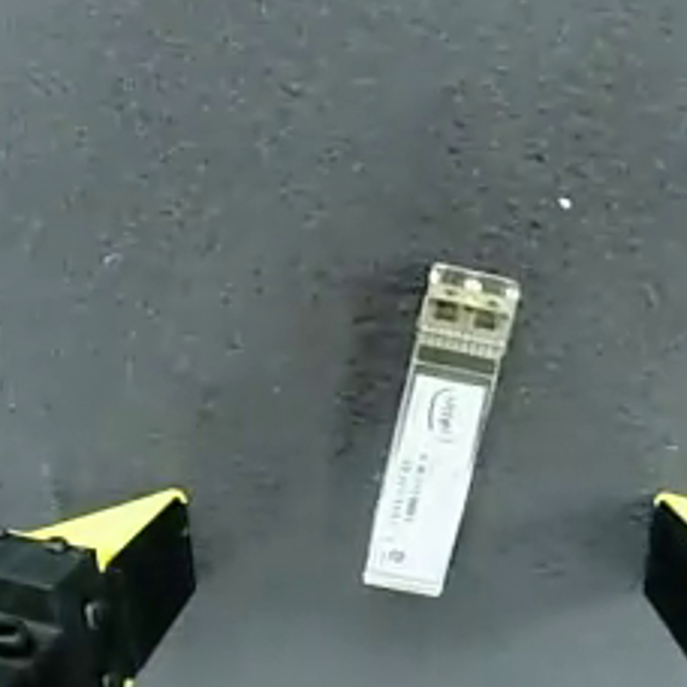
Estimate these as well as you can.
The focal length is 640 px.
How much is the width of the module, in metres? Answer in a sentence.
For the module, the width is 0.013 m.

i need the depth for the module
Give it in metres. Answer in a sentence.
The distance between the lens and the module is 0.095 m.

